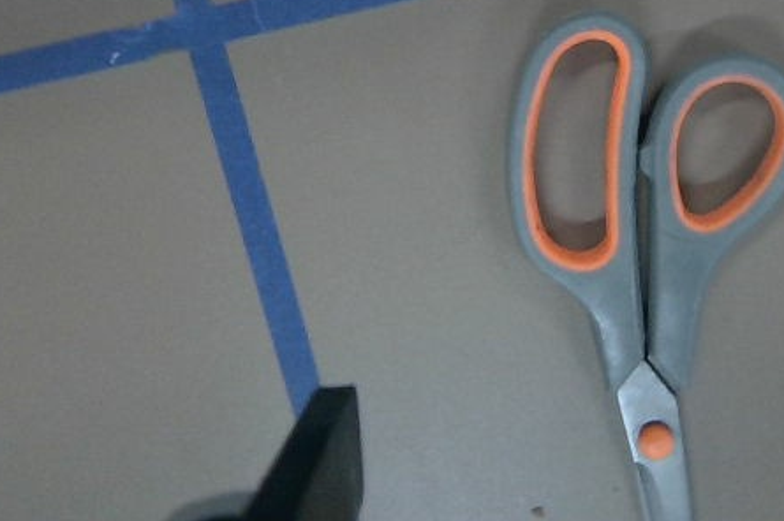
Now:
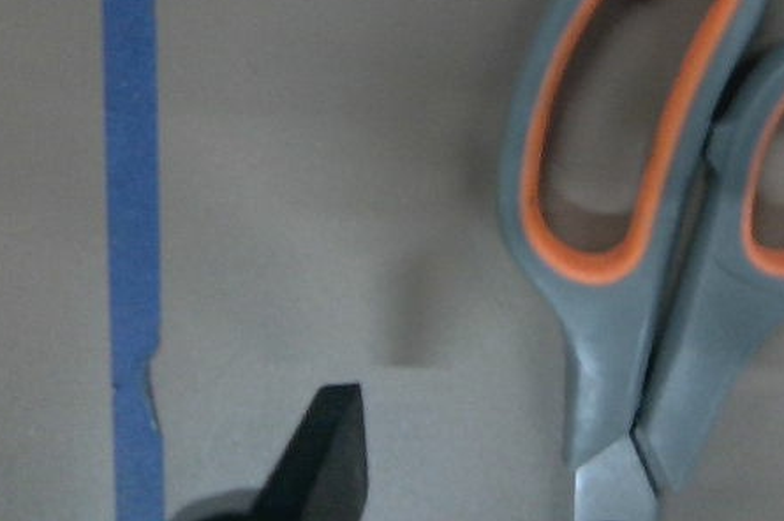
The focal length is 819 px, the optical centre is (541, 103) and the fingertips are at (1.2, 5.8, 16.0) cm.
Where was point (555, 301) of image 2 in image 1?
[571, 288]
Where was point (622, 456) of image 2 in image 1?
[644, 375]
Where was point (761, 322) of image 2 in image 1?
[707, 264]
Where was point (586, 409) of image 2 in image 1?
[611, 351]
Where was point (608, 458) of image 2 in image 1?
[635, 379]
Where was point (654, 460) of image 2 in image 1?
[665, 371]
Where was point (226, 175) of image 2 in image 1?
[335, 267]
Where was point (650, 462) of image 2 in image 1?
[663, 373]
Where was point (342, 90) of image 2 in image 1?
[397, 191]
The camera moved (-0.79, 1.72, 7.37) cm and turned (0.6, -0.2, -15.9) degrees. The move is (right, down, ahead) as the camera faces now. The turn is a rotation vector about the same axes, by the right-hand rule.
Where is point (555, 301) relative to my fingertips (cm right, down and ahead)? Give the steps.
Same point in image 1: (571, 288)
Lens distortion: small
Corrected for the turn = (571, 288) rotated by (-0.6, 0.2, 15.9) degrees = (521, 298)
Shift in x = 521 − 555 = -34 px
Pixels from centre = 521 − 541 = -20 px
Depth = (focal length × move right − pixels from centre × move ahead) / shift = (819 × (-0.79) − (-20) × 7.37) / (-34) = (-647.01 − (-147.4)) / (-34) = -499.61 / (-34) = 14.7 cm
Right of the camera = (x − centre x) × depth / focal length = (555 − 541) × 14.7 / 819 = 0.3 cm
Down from the camera = (y − centre y) × depth / focal length = (301 − 103) × 14.7 / 819 = 3.6 cm
Offset = (right, down, depth) − fingertips = (0.3, 3.6, 14.7) − (1.2, 5.8, 16.0) = (-0.9, -2.2, -1.3) cm
Would the fingertips close on that exact spot? no
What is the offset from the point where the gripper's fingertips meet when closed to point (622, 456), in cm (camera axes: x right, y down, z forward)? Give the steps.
Same point in image 1: (644, 375)
Lens distortion: small
Corrected for the turn = (644, 375) rotated by (-0.6, 0.2, 15.9) degrees = (567, 403)
Shift in x = 567 − 622 = -55 px
Pixels from centre = 567 − 541 = 26 px
Depth = (focal length × move right − pixels from centre × move ahead) / shift = (819 × (-0.79) − 26 × 7.37) / (-55) = (-647.01 − 191.62) / (-55) = -838.63 / (-55) = 15.2 cm
Right of the camera = (x − centre x) × depth / focal length = (622 − 541) × 15.2 / 819 = 1.5 cm
Down from the camera = (y − centre y) × depth / focal length = (456 − 103) × 15.2 / 819 = 6.6 cm
Offset = (right, down, depth) − fingertips = (1.5, 6.6, 15.2) − (1.2, 5.8, 16.0) = (0.3, 0.8, -0.8) cm
Would the fingertips close on that exact spot? yes
